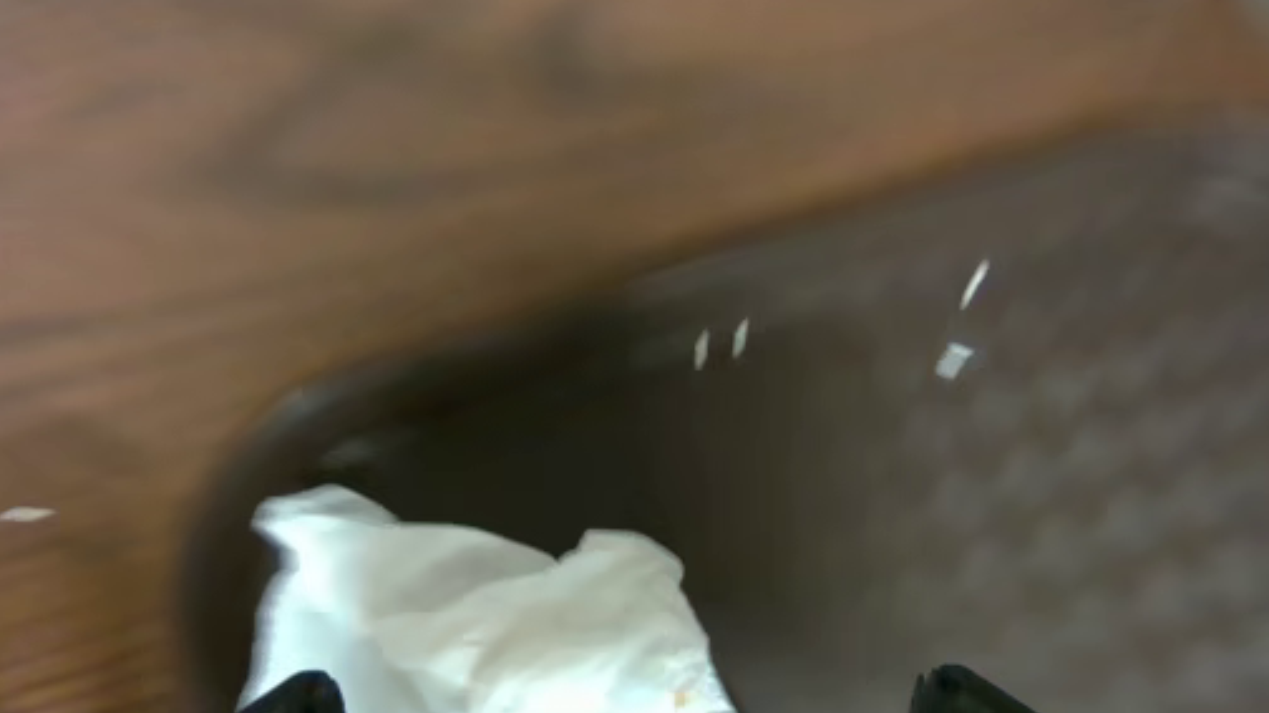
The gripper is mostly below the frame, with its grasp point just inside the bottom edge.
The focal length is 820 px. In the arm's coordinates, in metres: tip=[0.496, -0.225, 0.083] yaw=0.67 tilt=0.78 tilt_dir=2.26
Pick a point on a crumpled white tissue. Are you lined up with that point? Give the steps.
Crumpled white tissue: pixel (499, 686)
Going straight down, the gripper lands at: (630, 705)
Gap right in the image ≈ -0.023 m
Gap up in the image ≈ 0.003 m
Image right, in the arm's axes = (cos(yaw), sin(yaw)) = (cos(0.67), sin(0.67)) = (0.784, 0.621)
Image up, in the arm's axes = (-sin(yaw), cos(yaw)) = (-0.621, 0.784)
Move = gap right × image right + gap up × image up = -0.023 × (0.784, 0.621) + 0.003 × (-0.621, 0.784) = (-0.020, -0.012) m
Goal = tip + move = (0.496, -0.225) + (-0.020, -0.012) = (0.476, -0.237) m
Length of the move = √((-0.020)² + (-0.012)²) = 0.023 m
Lined up (within 0.02 m)? 0.023 ≥ 0.02, so no
